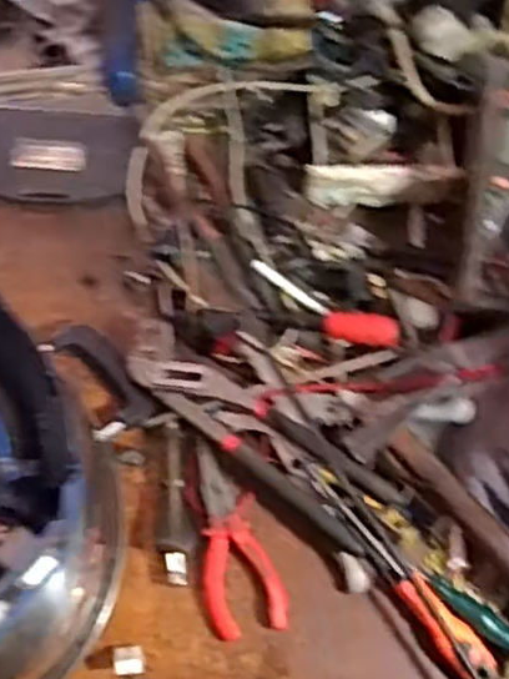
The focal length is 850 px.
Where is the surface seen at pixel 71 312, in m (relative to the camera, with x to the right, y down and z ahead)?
(-0.155, -0.022, 0.719)

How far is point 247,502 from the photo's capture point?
668mm

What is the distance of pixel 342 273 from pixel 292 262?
5.2 centimetres

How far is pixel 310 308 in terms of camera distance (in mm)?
723

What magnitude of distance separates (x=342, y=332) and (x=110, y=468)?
0.718 feet

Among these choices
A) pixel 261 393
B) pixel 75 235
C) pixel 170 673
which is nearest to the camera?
pixel 170 673

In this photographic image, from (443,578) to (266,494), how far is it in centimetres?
14.9

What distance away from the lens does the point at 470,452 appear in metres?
0.643

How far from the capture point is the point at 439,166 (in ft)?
2.500

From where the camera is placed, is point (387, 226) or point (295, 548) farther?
point (387, 226)

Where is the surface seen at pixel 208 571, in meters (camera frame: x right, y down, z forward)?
(-0.034, 0.173, 0.631)

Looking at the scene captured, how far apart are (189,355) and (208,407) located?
0.180 feet

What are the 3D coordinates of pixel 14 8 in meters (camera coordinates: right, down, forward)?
(-0.519, -0.714, 1.841)

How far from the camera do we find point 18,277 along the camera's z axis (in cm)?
72.1

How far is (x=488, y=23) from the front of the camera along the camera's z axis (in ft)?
2.539

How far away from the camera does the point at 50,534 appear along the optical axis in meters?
0.438

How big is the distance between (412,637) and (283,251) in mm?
340

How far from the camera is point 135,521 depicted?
2.127ft

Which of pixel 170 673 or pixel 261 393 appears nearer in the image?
pixel 170 673

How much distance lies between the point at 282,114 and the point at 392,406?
303 mm

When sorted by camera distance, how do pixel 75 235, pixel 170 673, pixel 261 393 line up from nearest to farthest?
pixel 170 673, pixel 261 393, pixel 75 235

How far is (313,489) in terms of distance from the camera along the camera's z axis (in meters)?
0.644

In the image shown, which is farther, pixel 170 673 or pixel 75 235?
pixel 75 235
